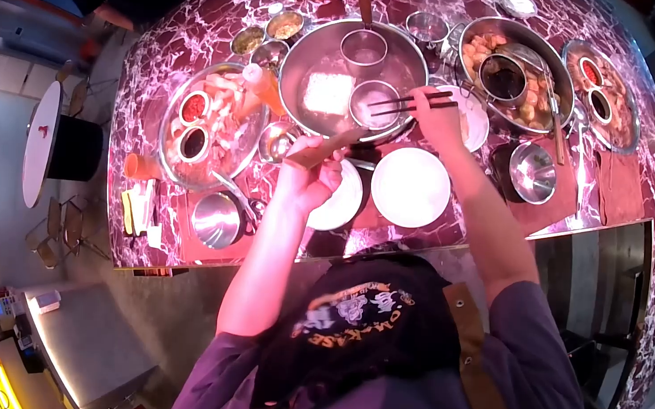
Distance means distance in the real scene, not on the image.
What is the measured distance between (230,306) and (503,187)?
0.67 meters

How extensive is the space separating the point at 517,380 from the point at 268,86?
671 millimetres

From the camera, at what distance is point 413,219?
57.3 cm

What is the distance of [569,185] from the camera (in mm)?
550

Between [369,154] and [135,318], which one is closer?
[369,154]

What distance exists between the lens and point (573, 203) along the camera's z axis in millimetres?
553

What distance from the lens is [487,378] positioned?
0.17 metres

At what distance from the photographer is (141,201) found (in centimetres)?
77.8

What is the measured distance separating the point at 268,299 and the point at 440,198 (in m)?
0.41

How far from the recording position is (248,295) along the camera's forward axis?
1.233 feet

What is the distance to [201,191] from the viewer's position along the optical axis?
0.77m

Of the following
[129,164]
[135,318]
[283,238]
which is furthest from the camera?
[135,318]

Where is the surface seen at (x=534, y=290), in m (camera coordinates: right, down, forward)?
(0.277, 0.106, 0.270)

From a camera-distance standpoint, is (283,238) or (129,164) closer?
(283,238)

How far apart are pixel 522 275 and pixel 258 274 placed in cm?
39.3

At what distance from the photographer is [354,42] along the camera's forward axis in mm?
685

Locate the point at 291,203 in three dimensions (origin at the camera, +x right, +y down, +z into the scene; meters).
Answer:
(-0.051, -0.002, 0.391)

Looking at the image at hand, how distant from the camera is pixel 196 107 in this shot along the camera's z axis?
2.620 feet

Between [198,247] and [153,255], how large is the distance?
23.6 centimetres

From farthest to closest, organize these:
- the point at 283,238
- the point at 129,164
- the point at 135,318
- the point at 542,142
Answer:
the point at 135,318 → the point at 129,164 → the point at 542,142 → the point at 283,238

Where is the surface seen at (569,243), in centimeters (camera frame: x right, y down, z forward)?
(145.5, 18.5, 113.3)

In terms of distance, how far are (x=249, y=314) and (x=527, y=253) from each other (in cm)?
43.0
